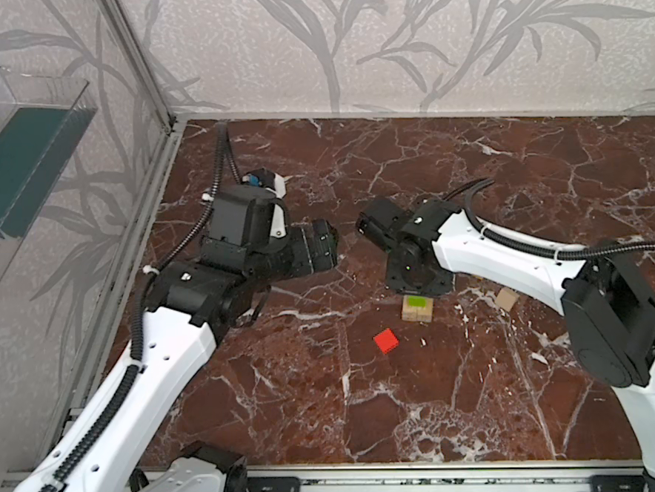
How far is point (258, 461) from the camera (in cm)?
79.7
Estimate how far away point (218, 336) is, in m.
0.539
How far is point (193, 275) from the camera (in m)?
0.541
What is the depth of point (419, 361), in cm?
89.2
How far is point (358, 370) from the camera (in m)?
0.878
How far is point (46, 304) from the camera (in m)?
0.879
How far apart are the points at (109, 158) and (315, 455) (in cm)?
68.1
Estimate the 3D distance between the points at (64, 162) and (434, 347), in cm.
61.7
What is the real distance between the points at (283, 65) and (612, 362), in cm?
89.1
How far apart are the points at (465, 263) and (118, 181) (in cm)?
80.0
